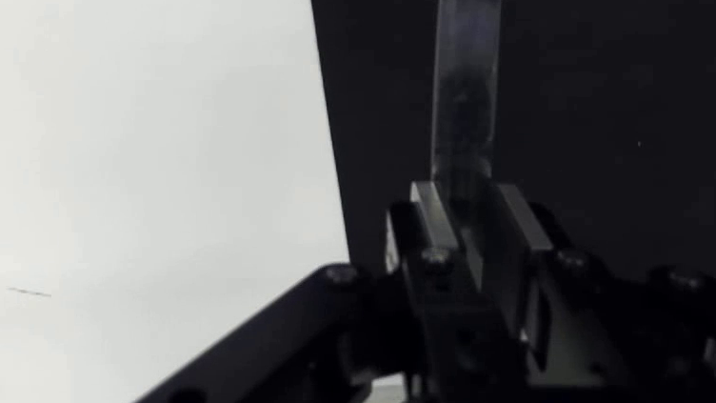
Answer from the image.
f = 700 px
| measured distance the metal knife at pixel (470, 15) to point (596, 101) | 0.145 m |
| depth difference (point (89, 357) farther than point (141, 141)) | 0.061 m |
| point (247, 260) distance from lens | 0.331 m |
| depth order the metal knife at pixel (470, 15) vs point (176, 289) - farther | point (176, 289) |
| point (596, 101) depth estimate | 0.288 m |
| distance camera to point (302, 117) | 0.295 m |
| point (292, 261) camera distance | 0.331 m |
